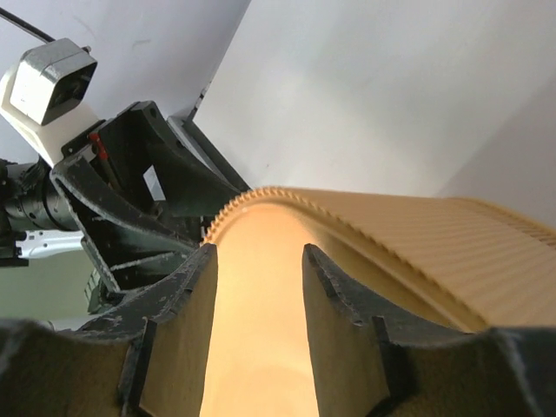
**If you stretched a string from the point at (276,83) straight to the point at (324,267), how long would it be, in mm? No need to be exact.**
approx. 523 millimeters

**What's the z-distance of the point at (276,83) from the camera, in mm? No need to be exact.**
approx. 591 millimeters

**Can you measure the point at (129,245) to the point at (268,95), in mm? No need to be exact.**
approx. 415 millimeters

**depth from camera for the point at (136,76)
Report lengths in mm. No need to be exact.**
approx. 697 millimeters

